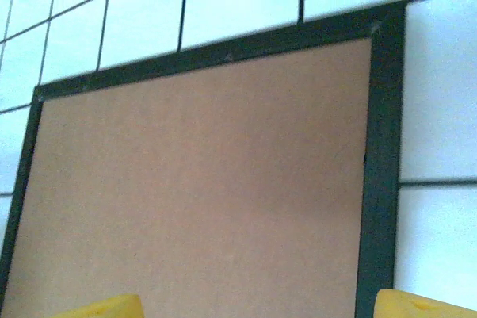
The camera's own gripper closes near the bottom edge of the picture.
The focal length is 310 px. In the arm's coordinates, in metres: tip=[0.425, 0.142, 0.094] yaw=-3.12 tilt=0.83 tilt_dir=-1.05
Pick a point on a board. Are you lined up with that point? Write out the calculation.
Board: at (203, 206)
Where the gripper would land, going straight down: (328, 291)
Error right in the picture ≈ -0.079 m
Error up in the picture ≈ 0.053 m
Picture right, in the arm's axes = (cos(yaw), sin(yaw)) = (cos(-3.12), sin(-3.12)) = (-1.000, -0.022)
Picture up, in the arm's axes = (-sin(yaw), cos(yaw)) = (0.022, -1.000)
Move = error right · picture right + error up · picture up = -0.079 · (-1.000, -0.022) + 0.053 · (0.022, -1.000) = (0.080, -0.051) m
New position = tip + move = (0.425, 0.142) + (0.080, -0.051) = (0.505, 0.091) m
Distance to move = √(0.080² + (-0.051)²) = 0.095 m
Lined up (within 0.02 m)? 0.095 ≥ 0.02, so no
